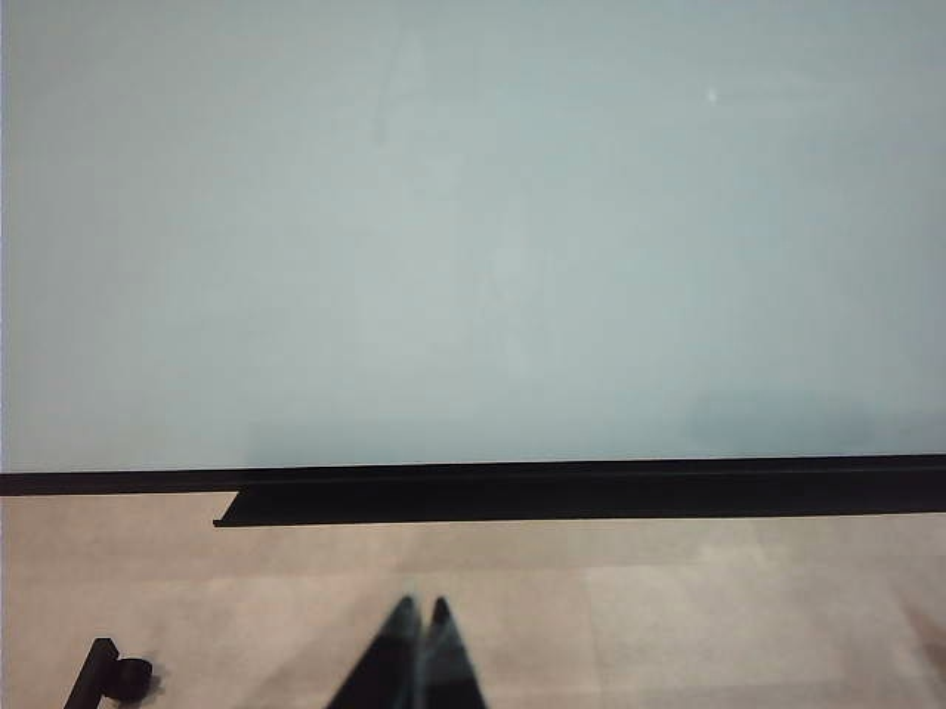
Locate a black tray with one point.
(562, 494)
